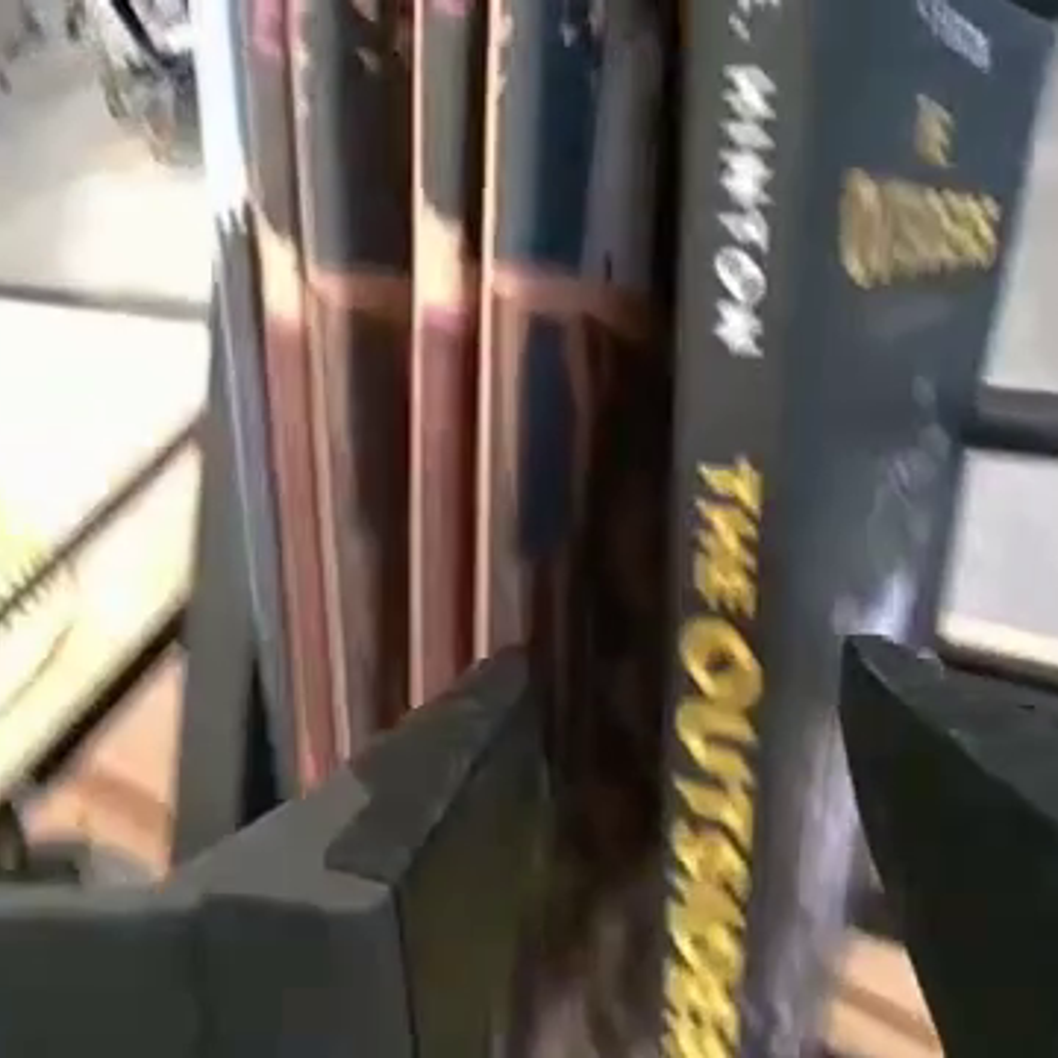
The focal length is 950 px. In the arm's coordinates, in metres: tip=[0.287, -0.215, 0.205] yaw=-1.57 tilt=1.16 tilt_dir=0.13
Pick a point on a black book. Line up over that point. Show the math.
Black book: pixel (803, 442)
Going straight down, the gripper lands at: (700, 693)
Error right in the picture ≈ 0.017 m
Error up in the picture ≈ 0.013 m
Picture right, in the arm's axes = (cos(yaw), sin(yaw)) = (cos(-1.57), sin(-1.57)) = (0.001, -1.000)
Picture up, in the arm's axes = (-sin(yaw), cos(yaw)) = (1.000, 0.001)
Move = error right × picture right + error up × picture up = 0.017 × (0.001, -1.000) + 0.013 × (1.000, 0.001) = (0.013, -0.017) m
Target = tip + move = (0.287, -0.215) + (0.013, -0.017) = (0.300, -0.232) m
Distance to move = √(0.013² + (-0.017)²) = 0.021 m
Lined up before the move (within 0.02 m)? 0.021 ≥ 0.02, so no
